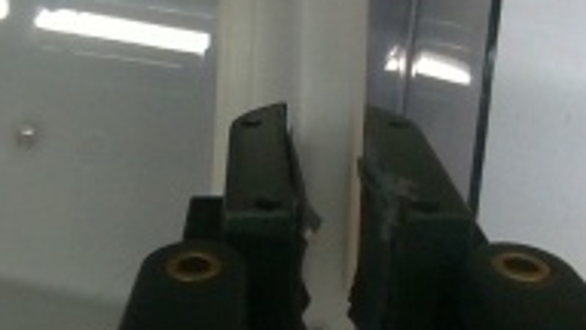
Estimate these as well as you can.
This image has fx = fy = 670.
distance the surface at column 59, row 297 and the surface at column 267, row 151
approximately 13.1 centimeters
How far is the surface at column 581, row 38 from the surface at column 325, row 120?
approximately 14.6 centimeters
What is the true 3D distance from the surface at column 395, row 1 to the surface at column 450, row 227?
approximately 14.3 centimeters
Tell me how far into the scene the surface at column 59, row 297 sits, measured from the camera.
approximately 19.6 centimeters
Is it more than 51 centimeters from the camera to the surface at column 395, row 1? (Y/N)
N
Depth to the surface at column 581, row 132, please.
approximately 20.1 centimeters
